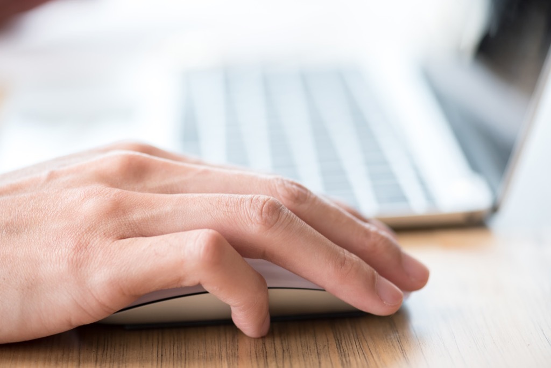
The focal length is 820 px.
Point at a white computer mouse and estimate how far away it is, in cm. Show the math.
Location: (216, 310)
Endpoints: (99, 321), (355, 307)
Size in the image = sqrt((355 - 99)^2 + (321 - 307)^2) = 256 px
Actual size: about 9.6 cm
Depth = focal length * actual size / size in the image = 820 * 9.6 / 256 = 30.8 cm
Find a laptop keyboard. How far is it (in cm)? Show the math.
Location: (303, 133)
Endpoints: (186, 89), (433, 200)
Size in the image = sqrt((433 - 186)^2 + (200 - 89)^2) = 271 px
Actual size: about 15.8 cm
Depth = focal length * actual size / size in the image = 820 * 15.8 / 271 = 47.8 cm
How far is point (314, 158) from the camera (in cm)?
45.0
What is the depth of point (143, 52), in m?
0.601
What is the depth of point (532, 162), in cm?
46.9
